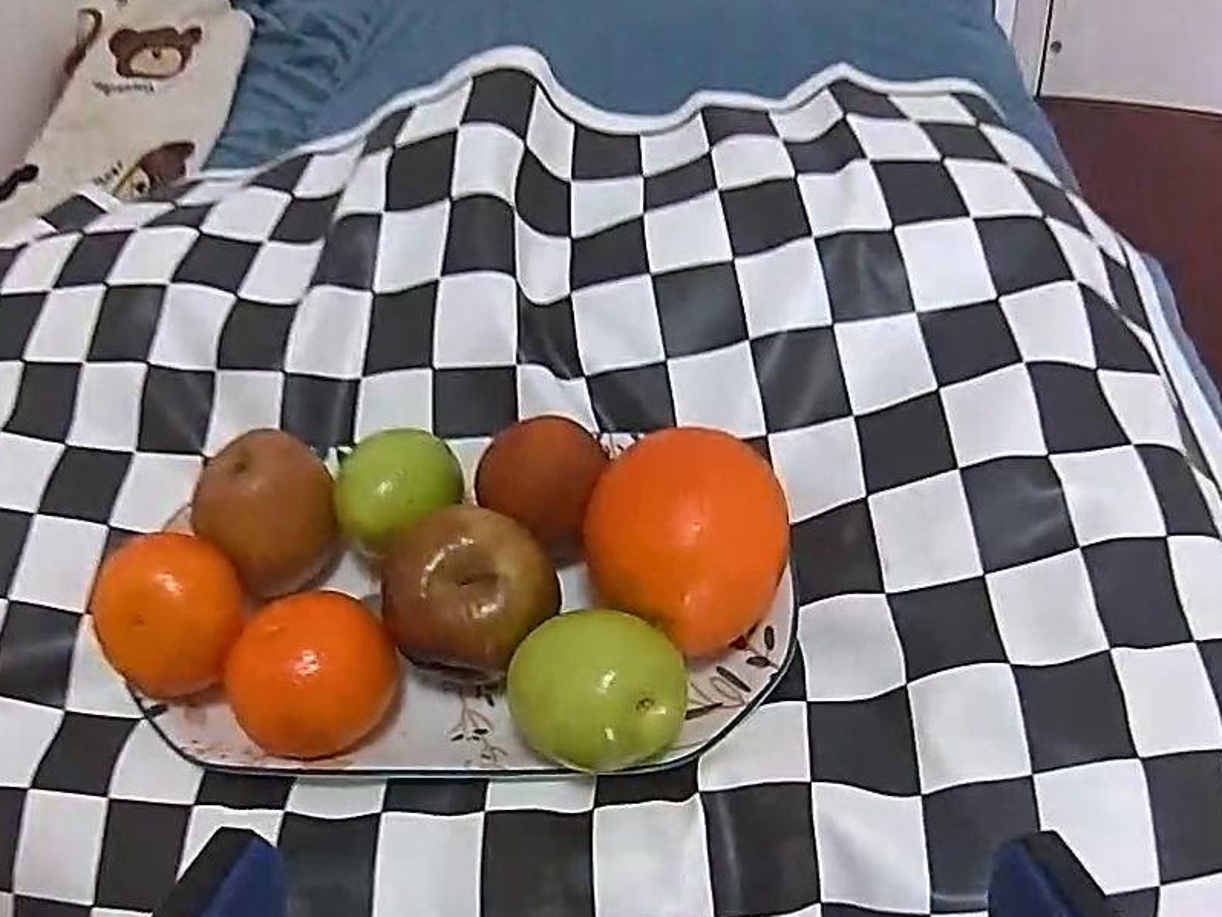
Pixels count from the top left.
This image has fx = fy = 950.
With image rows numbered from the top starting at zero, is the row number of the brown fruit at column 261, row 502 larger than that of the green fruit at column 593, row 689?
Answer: no
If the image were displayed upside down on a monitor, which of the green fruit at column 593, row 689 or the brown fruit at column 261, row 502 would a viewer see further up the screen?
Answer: the green fruit
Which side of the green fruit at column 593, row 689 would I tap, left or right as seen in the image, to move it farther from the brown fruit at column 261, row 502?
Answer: left
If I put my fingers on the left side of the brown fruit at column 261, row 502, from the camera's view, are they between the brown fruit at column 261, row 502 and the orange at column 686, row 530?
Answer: no
